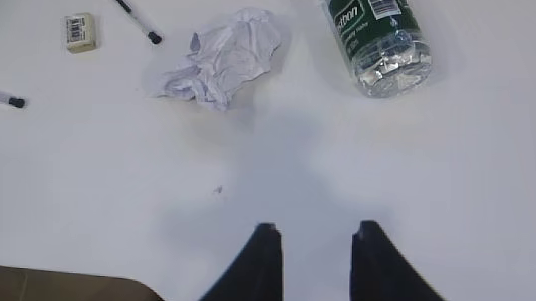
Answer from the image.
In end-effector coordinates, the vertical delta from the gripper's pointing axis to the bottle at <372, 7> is 0.005 m up.
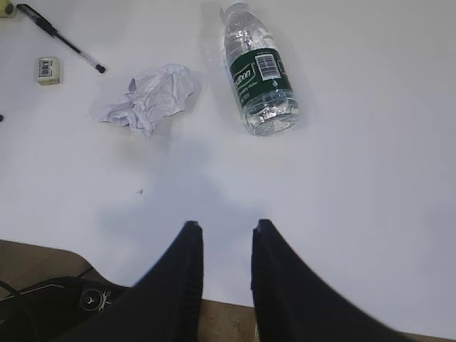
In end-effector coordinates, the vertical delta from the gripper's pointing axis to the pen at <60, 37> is 0.027 m up.
